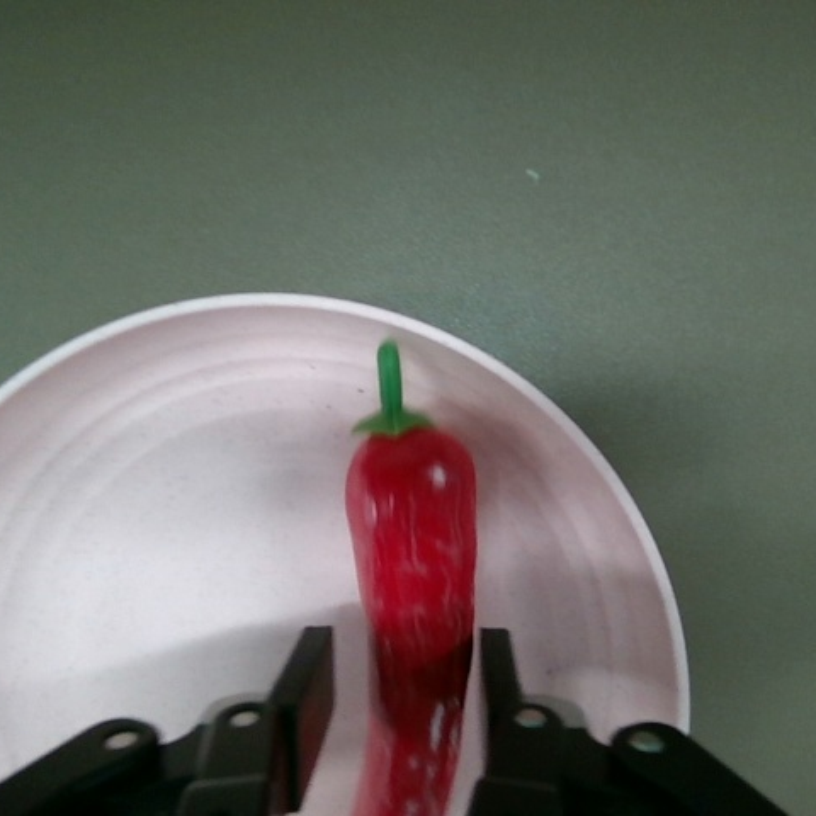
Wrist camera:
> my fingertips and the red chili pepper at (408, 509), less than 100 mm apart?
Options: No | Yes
Yes
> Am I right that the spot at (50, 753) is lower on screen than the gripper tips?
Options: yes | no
yes
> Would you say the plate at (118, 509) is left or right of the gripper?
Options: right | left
left
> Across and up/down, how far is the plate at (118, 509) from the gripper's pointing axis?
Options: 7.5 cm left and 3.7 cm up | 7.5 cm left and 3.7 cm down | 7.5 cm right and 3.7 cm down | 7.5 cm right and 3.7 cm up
7.5 cm left and 3.7 cm up
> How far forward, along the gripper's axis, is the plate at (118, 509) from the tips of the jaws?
1.0 cm
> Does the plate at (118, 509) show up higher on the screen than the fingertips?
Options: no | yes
yes
